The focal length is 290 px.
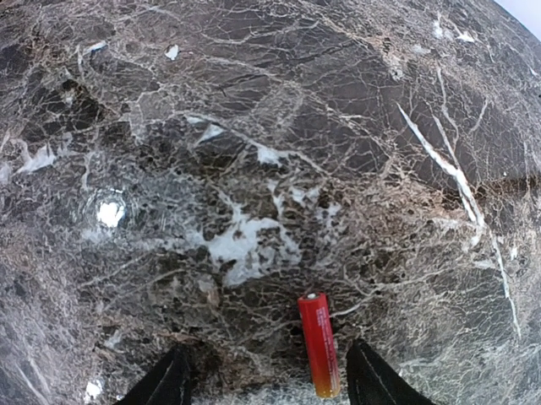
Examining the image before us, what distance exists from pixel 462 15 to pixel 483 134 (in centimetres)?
9.7

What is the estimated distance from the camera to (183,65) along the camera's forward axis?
10.7cm

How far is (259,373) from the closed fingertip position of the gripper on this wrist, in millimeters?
14

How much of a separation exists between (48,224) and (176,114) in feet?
0.22

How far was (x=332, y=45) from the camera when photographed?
119mm

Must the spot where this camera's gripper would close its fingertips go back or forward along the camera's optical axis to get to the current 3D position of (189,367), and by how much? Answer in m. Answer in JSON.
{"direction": "back", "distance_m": 0.018}

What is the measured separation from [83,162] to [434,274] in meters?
0.16

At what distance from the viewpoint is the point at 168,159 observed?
0.336ft

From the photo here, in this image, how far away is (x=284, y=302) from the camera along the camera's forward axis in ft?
0.34

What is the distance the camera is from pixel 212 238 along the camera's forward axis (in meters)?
0.10

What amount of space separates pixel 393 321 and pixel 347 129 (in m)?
0.09

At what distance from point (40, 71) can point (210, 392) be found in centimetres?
15.8

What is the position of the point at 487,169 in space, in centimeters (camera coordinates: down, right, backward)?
(-1.9, 12.5, -12.7)

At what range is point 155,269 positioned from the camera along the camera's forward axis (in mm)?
98

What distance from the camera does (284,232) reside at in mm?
106

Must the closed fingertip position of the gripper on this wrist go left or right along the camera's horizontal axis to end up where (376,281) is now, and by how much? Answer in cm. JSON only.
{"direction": "right", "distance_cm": 4.4}

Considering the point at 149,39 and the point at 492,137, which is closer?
the point at 149,39

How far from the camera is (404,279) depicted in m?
0.11

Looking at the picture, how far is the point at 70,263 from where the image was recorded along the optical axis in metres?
0.09

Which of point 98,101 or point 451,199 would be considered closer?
point 98,101

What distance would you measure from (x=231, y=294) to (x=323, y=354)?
0.135ft

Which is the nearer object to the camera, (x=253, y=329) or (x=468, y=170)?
(x=253, y=329)

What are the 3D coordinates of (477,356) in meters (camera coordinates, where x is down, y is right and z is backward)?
(0.086, 0.120, -0.116)

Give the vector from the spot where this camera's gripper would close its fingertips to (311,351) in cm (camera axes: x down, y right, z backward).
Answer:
(0.0, 1.5, -0.4)

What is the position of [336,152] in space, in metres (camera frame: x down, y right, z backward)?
(-0.021, 0.029, -0.113)
